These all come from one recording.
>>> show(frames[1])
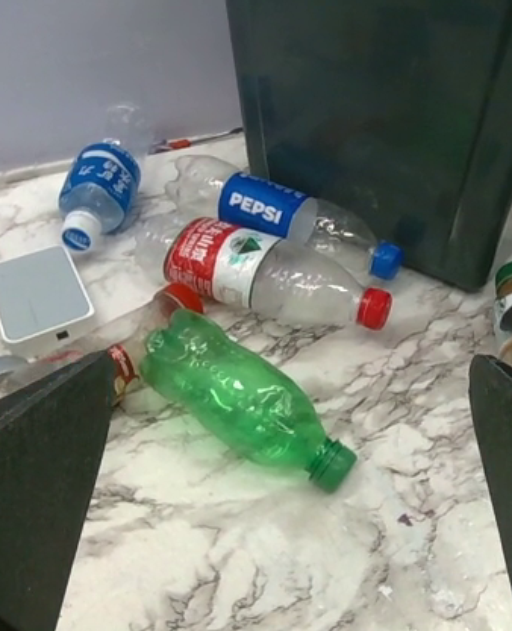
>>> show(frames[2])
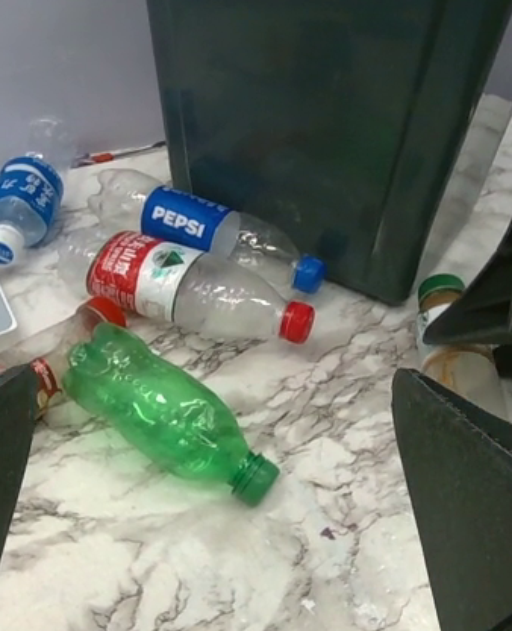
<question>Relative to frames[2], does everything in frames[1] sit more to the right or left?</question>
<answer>right</answer>
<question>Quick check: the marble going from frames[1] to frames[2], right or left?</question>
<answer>left</answer>
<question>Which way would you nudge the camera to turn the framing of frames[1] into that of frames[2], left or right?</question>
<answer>right</answer>
